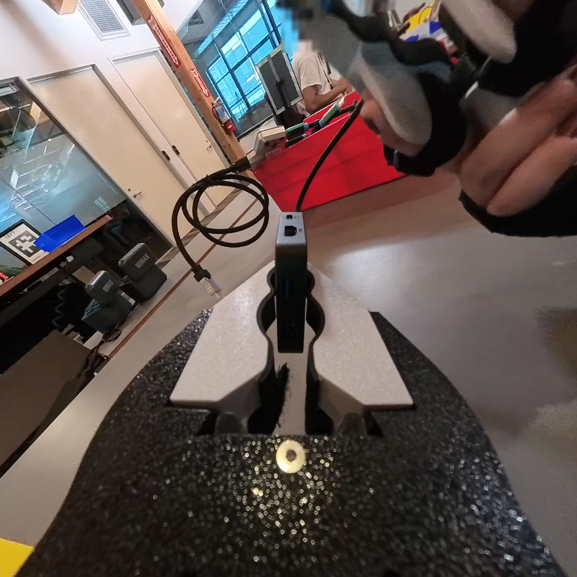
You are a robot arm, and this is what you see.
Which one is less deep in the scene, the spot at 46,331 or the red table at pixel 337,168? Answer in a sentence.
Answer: The red table at pixel 337,168 is the nearer one.
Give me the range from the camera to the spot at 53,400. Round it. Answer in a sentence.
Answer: The spot at 53,400 sits about 0.39 metres away.
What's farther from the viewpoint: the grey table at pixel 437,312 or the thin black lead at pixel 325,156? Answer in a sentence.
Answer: The thin black lead, it's more distant.
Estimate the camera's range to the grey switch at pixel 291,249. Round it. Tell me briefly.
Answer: 0.10 metres or so.
